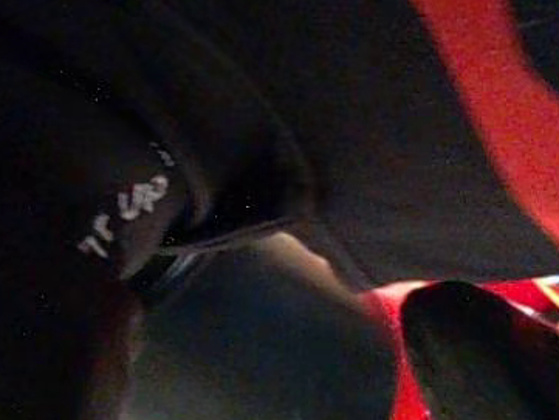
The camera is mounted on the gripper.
Please tell me the depth of the spot at (449, 292) as seen from the camera.
About 94 millimetres.
The spot at (486, 405) is it farther from camera than the spot at (429, 296)? Return a boolean.
False
camera to the spot at (550, 333) distance pls
About 80 millimetres.
